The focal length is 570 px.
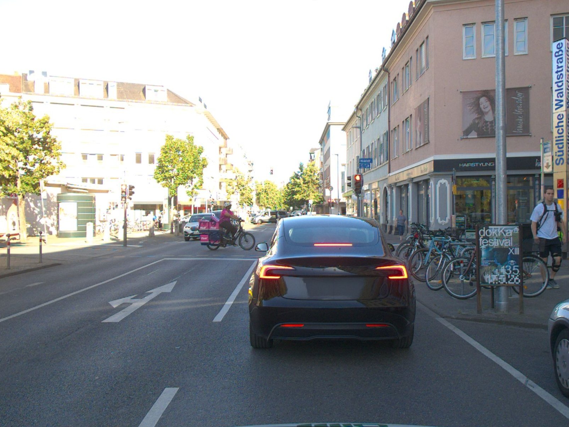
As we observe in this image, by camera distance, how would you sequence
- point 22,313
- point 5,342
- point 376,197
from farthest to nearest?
1. point 376,197
2. point 22,313
3. point 5,342

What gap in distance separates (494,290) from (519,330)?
1.68m

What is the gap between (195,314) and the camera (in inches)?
343

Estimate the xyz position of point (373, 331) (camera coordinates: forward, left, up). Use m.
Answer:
(5.62, -0.88, -1.10)

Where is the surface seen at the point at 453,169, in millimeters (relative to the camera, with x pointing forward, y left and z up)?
(26780, -7978, 1995)

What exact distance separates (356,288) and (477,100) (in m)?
23.0

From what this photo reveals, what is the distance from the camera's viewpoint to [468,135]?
26503 mm

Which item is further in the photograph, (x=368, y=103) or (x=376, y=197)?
(x=368, y=103)

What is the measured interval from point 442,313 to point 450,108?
20.0m

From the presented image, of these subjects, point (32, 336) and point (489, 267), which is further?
point (489, 267)

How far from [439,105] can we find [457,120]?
43.0 inches

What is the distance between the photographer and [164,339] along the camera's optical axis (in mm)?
7028

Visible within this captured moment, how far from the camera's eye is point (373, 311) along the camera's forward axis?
5.65m

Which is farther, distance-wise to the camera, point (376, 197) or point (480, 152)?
point (376, 197)

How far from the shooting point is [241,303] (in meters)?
9.75

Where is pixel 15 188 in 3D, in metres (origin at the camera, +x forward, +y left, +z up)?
(34.13, 15.63, 1.37)

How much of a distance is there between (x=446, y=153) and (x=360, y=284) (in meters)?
22.6

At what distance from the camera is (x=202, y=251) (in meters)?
23.2

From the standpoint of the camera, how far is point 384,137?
1649 inches

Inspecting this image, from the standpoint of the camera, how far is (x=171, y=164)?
44095 mm

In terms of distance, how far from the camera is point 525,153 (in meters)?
25.5

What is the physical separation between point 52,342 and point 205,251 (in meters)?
15.8

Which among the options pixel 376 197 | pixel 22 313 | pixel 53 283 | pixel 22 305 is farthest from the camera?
pixel 376 197
